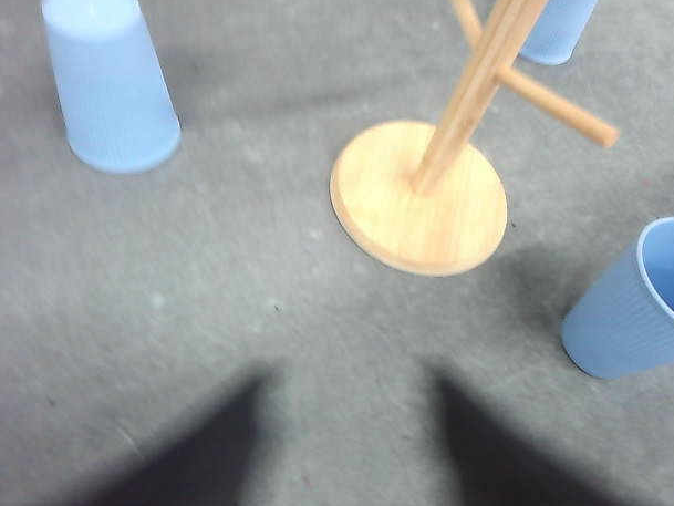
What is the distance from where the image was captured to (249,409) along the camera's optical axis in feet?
0.33

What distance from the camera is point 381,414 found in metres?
0.33

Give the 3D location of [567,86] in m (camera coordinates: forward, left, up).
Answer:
(0.538, -0.248, 0.179)

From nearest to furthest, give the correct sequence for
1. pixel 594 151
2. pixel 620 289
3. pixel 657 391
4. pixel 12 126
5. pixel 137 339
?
pixel 620 289
pixel 137 339
pixel 657 391
pixel 12 126
pixel 594 151

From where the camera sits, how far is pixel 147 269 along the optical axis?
0.36 meters

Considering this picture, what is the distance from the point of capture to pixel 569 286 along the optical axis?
40.6 cm

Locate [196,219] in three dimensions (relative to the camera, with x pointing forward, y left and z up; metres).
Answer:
(0.386, 0.107, 0.025)

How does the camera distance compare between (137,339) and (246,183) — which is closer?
(137,339)

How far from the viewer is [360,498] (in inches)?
11.92

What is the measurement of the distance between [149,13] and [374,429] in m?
0.43

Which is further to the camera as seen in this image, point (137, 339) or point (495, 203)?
point (495, 203)

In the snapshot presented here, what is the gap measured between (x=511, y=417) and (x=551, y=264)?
0.14 m

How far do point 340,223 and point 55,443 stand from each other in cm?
23.8

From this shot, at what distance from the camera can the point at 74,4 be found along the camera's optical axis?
31.4 cm

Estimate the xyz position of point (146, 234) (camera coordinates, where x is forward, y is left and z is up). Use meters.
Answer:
(0.373, 0.139, 0.014)

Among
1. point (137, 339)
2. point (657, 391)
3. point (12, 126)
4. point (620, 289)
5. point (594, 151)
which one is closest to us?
point (620, 289)

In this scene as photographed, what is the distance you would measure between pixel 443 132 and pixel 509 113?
19.2 cm

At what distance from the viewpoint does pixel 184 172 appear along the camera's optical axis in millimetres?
406

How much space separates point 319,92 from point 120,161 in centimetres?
19.0

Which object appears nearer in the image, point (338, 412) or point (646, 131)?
point (338, 412)

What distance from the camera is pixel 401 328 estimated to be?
14.33 inches

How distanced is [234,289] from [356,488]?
6.09 inches

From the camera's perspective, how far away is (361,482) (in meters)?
0.31
